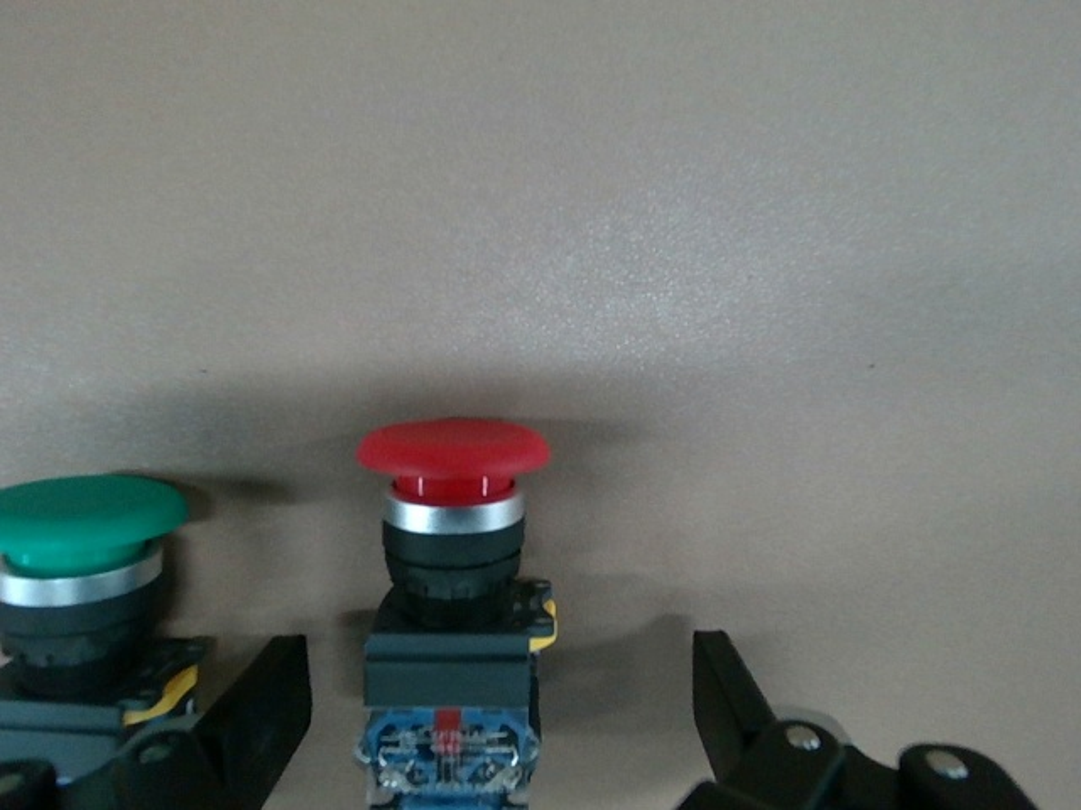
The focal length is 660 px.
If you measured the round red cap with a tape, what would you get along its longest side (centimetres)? I'd guess 4.0 centimetres.
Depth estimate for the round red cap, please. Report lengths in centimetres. That's 13.4 centimetres.
